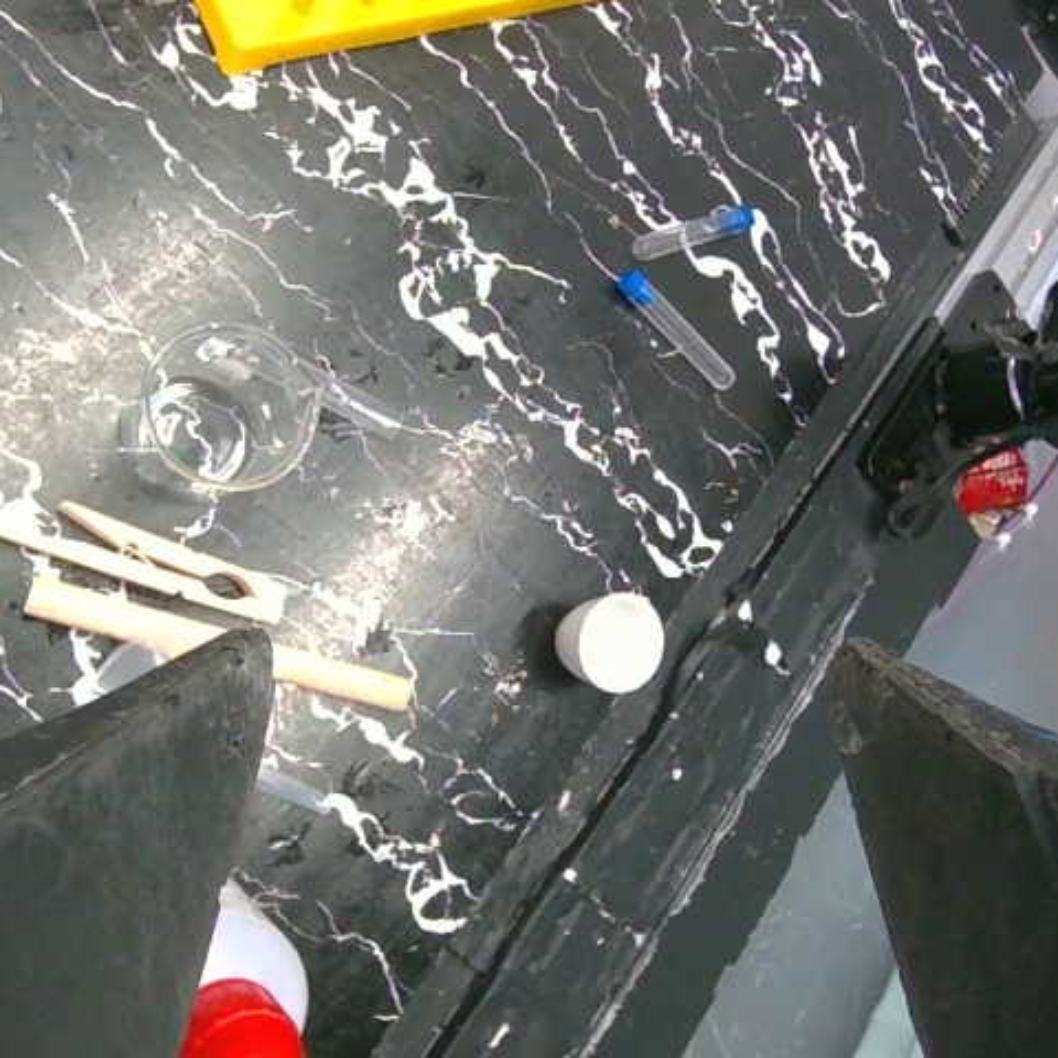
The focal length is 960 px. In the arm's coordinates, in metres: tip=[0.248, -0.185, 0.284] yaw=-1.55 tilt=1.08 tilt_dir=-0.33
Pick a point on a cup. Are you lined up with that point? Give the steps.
Cup: at (609, 638)
Where the gripper would land, going straight down: (189, 640)
Offset right in the picture ≈ 0.173 m
Offset up in the picture ≈ 0.000 m
Picture right, in the arm's axes = (cos(yaw), sin(yaw)) = (cos(-1.55), sin(-1.55)) = (0.021, -1.000)
Picture up, in the arm's axes = (-sin(yaw), cos(yaw)) = (1.000, 0.021)
Move = offset right · picture right + offset up · picture up = 0.173 · (0.021, -1.000) + 0.000 · (1.000, 0.021) = (0.004, -0.173) m
Target = tip + move = (0.248, -0.185) + (0.004, -0.173) = (0.252, -0.358) m
Length of the move = √(0.004² + (-0.173)²) = 0.173 m
Lined up (within 0.02 m)? 0.173 ≥ 0.02, so no
